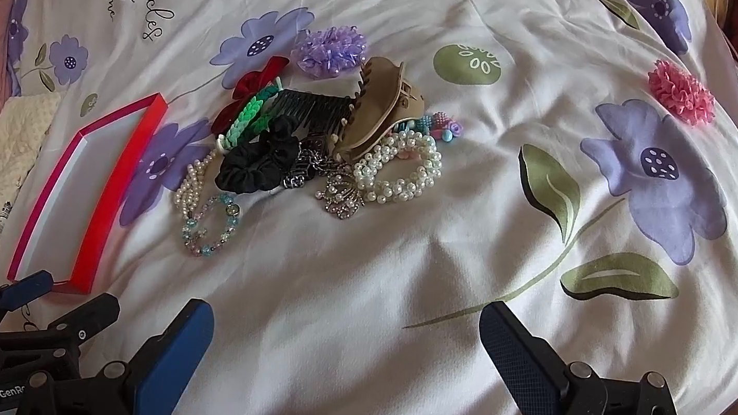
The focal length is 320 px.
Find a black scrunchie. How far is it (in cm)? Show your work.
Position in the image: (252, 166)
Edges: (224, 190), (295, 138)
Size in pixels = √((295 - 224)² + (190 - 138)²) = 88 px
Physical size ≈ 7.2 cm
Distance = focal length × physical size / size in pixels = 320 × 7.2 / 88 = 26.2 cm
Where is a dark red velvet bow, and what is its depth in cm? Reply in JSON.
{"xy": [252, 82], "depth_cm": 34.9}
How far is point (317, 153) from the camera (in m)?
0.26
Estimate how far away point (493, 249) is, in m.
0.16
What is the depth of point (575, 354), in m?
0.12
